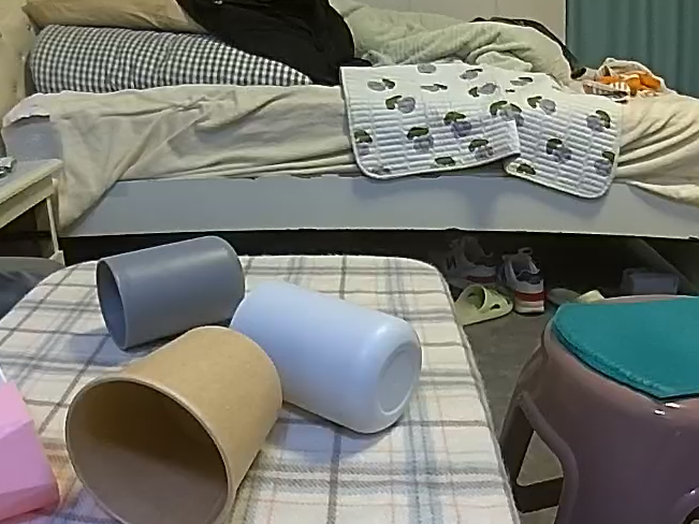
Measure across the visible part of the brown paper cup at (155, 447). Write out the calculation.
True size ≈ 11.0 cm
Edge pixels: (120, 520), (215, 326)
Size in pixels = √((215 - 120)² + (520 - 326)²) = 216 px
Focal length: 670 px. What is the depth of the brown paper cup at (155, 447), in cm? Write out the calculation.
Distance from the camera = focal length × true size / size in pixels = 670 × 11.0 / 216 = 34.1 cm
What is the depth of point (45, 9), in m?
1.72
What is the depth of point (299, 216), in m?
1.54
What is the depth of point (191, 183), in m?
1.53
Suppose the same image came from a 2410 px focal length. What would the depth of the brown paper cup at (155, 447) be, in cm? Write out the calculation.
Distance from the camera = focal length × true size / size in pixels = 2410 × 11.0 / 216 = 122.7 cm
